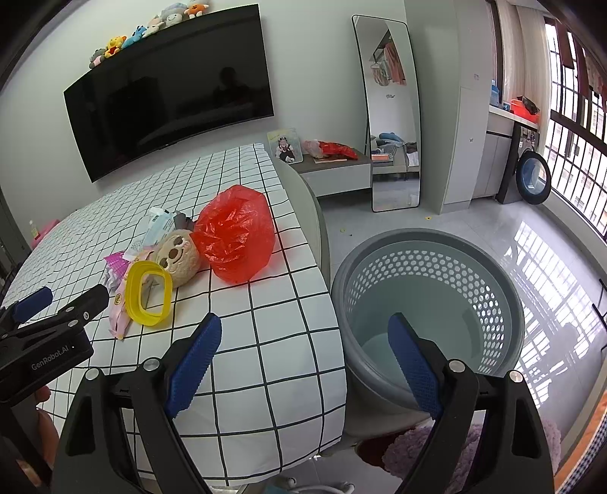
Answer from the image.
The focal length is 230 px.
(1) Is there more horizontal room between the grey basket at pixel column 397, row 266 and the left edge of the photo than between it and the right edge?
Solution: yes
(2) Imagine wiping the image blank with a sideways stroke beginning at the right border. Does the grey basket at pixel column 397, row 266 vanish ahead of the centre point?
Solution: yes
